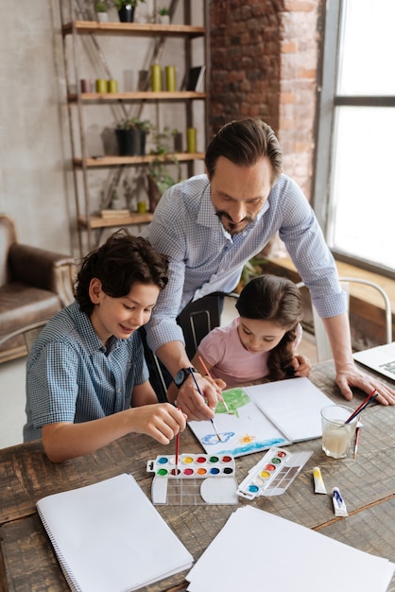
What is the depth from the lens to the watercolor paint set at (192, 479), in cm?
111.4
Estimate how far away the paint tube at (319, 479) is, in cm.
110.2
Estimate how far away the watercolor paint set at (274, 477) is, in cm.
113.0
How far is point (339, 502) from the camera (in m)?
1.039
